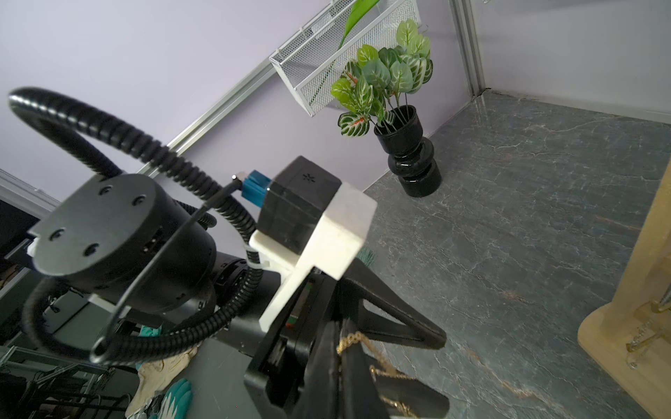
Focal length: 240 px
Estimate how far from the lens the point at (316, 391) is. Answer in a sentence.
That's 6.1 centimeters.
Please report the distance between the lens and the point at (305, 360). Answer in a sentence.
The camera is 13.1 centimeters from the point at (305, 360).
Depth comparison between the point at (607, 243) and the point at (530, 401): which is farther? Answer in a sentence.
That's the point at (607, 243).
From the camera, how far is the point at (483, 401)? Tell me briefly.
Maybe 29.8 centimeters.
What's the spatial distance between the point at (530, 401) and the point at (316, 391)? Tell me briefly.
Around 36.2 centimeters.
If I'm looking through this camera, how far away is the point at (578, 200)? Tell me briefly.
Roughly 37.4 centimeters.
